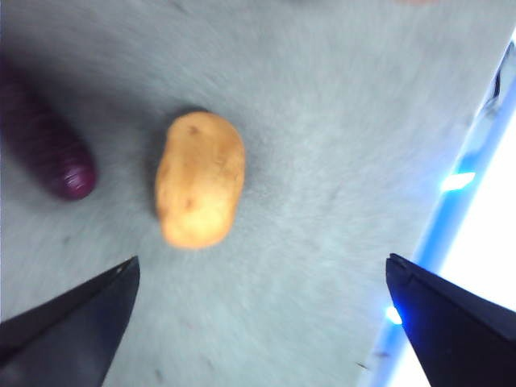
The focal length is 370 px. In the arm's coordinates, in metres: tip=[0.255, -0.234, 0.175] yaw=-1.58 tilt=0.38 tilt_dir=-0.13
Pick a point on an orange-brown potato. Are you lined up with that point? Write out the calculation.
Orange-brown potato: pixel (201, 171)
Spot straight below the gripper: (254, 232)
Error right in the image ≈ -0.035 m
Error up in the image ≈ 0.044 m
Image right, in the arm's axes = (cos(yaw), sin(yaw)) = (cos(-1.58), sin(-1.58)) = (-0.009, -1.000)
Image up, in the arm's axes = (-sin(yaw), cos(yaw)) = (1.000, -0.009)
Move = error right × image right + error up × image up = -0.035 × (-0.009, -1.000) + 0.044 × (1.000, -0.009) = (0.044, 0.035) m
New position = tip + move = (0.255, -0.234) + (0.044, 0.035) = (0.299, -0.199) m
Distance to move = √(0.044² + 0.035²) = 0.056 m
Lined up (within 0.02 m)? 0.056 ≥ 0.02, so no
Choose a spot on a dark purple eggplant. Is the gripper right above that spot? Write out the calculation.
Dark purple eggplant: pixel (38, 136)
Spot straight below the gripper: (254, 232)
Error right in the image ≈ -0.145 m
Error up in the image ≈ 0.069 m
Image right, in the arm's axes = (cos(yaw), sin(yaw)) = (cos(-1.58), sin(-1.58)) = (-0.009, -1.000)
Image up, in the arm's axes = (-sin(yaw), cos(yaw)) = (1.000, -0.009)
Move = error right × image right + error up × image up = -0.145 × (-0.009, -1.000) + 0.069 × (1.000, -0.009) = (0.070, 0.144) m
New position = tip + move = (0.255, -0.234) + (0.070, 0.144) = (0.325, -0.090) m
Distance to move = √(0.070² + 0.144²) = 0.160 m
Lined up (within 0.02 m)? 0.160 ≥ 0.02, so no
